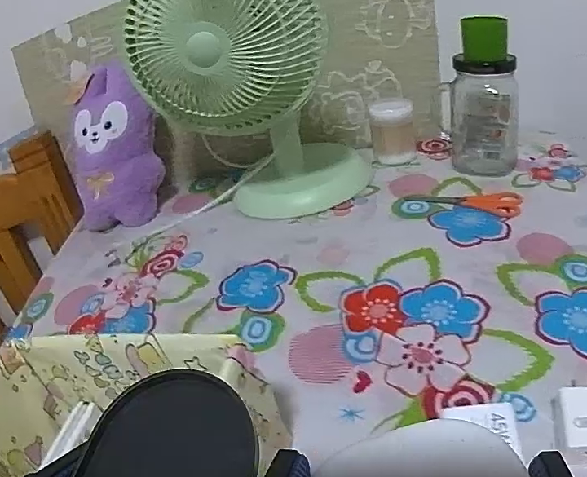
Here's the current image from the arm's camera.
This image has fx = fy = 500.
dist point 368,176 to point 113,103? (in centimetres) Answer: Approximately 34.5 cm.
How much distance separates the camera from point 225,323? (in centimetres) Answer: Approximately 43.0 cm.
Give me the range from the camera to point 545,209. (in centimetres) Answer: Approximately 47.6 cm.
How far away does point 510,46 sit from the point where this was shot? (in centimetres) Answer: Approximately 60.6 cm.
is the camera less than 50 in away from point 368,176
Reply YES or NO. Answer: YES.
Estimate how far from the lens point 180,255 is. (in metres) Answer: Approximately 0.553 m.
